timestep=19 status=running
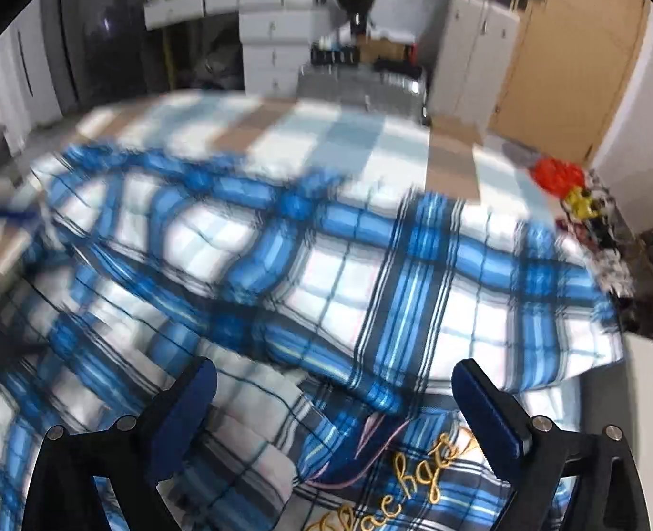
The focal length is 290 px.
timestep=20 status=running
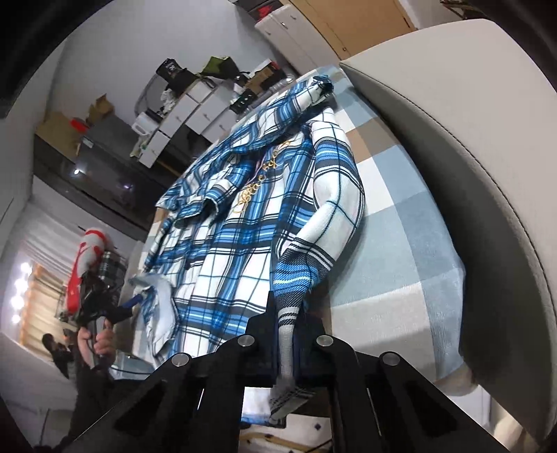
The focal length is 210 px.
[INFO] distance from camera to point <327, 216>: 11 cm
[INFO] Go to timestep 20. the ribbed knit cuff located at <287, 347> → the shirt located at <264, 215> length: 15 cm
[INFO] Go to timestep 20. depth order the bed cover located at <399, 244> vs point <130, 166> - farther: point <130, 166>
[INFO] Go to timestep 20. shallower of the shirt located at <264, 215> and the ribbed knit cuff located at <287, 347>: the ribbed knit cuff
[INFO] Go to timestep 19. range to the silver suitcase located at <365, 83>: 84 cm
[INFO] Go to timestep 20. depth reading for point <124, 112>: 140 cm
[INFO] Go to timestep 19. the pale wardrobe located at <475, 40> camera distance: 75 cm
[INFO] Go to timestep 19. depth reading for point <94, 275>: 16 cm
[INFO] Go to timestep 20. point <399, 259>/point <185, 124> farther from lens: point <185, 124>
